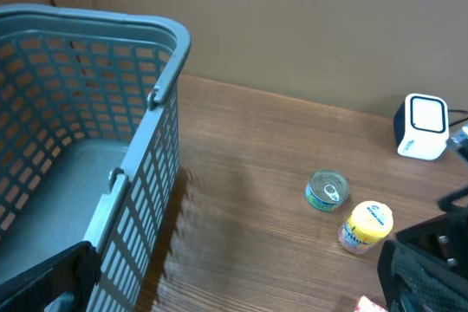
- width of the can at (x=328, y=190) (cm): 7.0
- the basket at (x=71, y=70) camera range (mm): 452
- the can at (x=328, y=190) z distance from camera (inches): 20.4
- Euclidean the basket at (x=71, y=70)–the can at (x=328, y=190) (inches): 19.1
